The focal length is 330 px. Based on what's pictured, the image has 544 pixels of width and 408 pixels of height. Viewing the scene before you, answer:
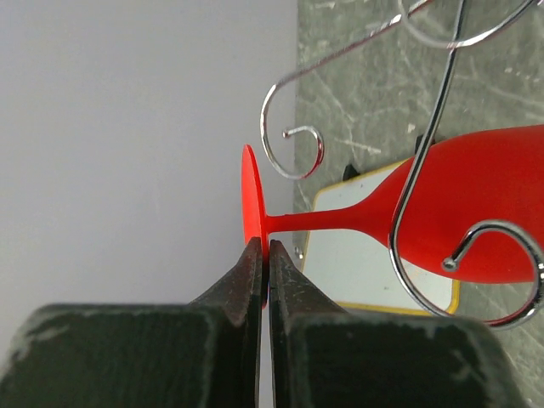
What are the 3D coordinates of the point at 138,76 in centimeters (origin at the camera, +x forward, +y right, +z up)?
(50.5, -20.2, 19.9)

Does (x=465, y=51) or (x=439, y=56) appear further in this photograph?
(x=439, y=56)

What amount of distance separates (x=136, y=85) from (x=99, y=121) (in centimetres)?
7.7

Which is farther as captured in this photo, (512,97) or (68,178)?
(68,178)

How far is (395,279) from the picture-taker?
1.369ft

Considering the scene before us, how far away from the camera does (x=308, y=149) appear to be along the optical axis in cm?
68.2

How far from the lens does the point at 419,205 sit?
158 mm

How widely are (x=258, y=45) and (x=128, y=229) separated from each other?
0.399 metres

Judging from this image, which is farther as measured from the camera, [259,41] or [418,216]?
[259,41]

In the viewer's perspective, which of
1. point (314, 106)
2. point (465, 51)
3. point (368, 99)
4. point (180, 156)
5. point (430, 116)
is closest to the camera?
point (465, 51)

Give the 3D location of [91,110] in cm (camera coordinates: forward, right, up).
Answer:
(48.3, -26.3, 14.1)

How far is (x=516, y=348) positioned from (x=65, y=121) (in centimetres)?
68.7

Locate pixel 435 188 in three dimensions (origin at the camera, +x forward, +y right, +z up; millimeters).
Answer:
(158, 79, 9)

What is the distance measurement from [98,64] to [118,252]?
300 millimetres

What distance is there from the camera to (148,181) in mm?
565

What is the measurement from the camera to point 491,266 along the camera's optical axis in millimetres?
159

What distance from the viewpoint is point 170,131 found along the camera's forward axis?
559 millimetres

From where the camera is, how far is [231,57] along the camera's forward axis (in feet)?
1.898

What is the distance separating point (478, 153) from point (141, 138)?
494mm

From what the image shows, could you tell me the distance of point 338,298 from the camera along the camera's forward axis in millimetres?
495

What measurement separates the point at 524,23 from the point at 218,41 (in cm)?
42.2

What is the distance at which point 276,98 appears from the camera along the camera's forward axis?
0.657 m

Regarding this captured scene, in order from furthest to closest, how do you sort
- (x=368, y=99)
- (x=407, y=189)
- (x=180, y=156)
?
(x=180, y=156) → (x=368, y=99) → (x=407, y=189)
